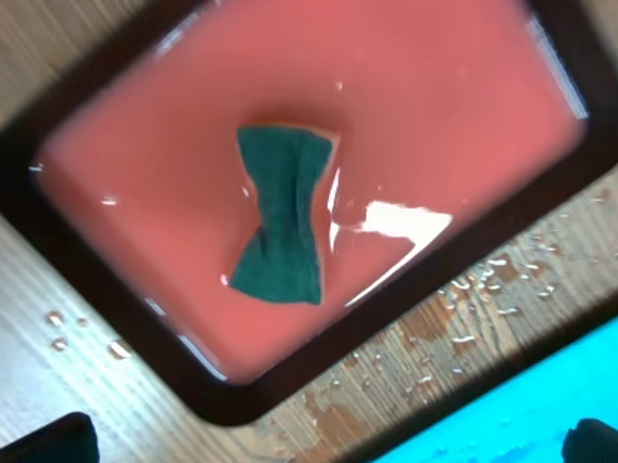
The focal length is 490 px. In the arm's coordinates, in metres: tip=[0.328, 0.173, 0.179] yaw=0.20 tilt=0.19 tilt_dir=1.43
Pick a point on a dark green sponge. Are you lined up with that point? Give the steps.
Dark green sponge: at (283, 212)
Where the gripper would land: (310, 252)
Offset right in the image: about -0.013 m
Offset up in the image: about 0.020 m
Image right, in the arm's axes = (cos(yaw), sin(yaw)) = (cos(0.20), sin(0.20)) = (0.980, 0.199)
Image up, in the arm's axes = (-sin(yaw), cos(yaw)) = (-0.199, 0.980)
Move = offset right * image right + offset up * image up = -0.013 * (0.980, 0.199) + 0.020 * (-0.199, 0.980) = (-0.017, 0.017) m
Target = tip + move = (0.328, 0.173) + (-0.017, 0.017) = (0.311, 0.190) m
Length of the move = sqrt((-0.017)^2 + 0.017^2) = 0.024 m
Lined up (within 0.02 m)? 0.024 >= 0.02, so no
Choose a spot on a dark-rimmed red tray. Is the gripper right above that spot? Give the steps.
Dark-rimmed red tray: at (450, 134)
Where the gripper would land: (310, 252)
Offset right in the image: about 0.075 m
Offset up in the image: about 0.058 m
Image right, in the arm's axes = (cos(yaw), sin(yaw)) = (cos(0.20), sin(0.20)) = (0.980, 0.199)
Image up, in the arm's axes = (-sin(yaw), cos(yaw)) = (-0.199, 0.980)
Move = offset right * image right + offset up * image up = 0.075 * (0.980, 0.199) + 0.058 * (-0.199, 0.980) = (0.062, 0.072) m
Target = tip + move = (0.328, 0.173) + (0.062, 0.072) = (0.390, 0.245) m
Length of the move = sqrt(0.062^2 + 0.072^2) = 0.095 m
Lined up (within 0.02 m)? 0.095 >= 0.02, so no
